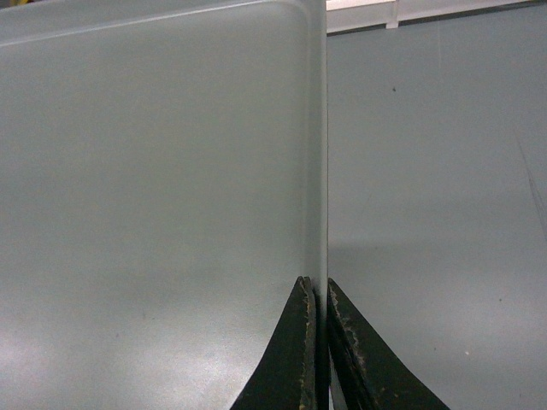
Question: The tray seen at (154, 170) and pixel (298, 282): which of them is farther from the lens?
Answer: The tray seen at (154, 170).

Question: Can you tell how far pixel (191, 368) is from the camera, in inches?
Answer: Around 4.1 inches.

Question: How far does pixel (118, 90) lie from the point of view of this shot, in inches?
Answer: Around 6.6 inches.

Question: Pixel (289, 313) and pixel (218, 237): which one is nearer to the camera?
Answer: Pixel (289, 313).

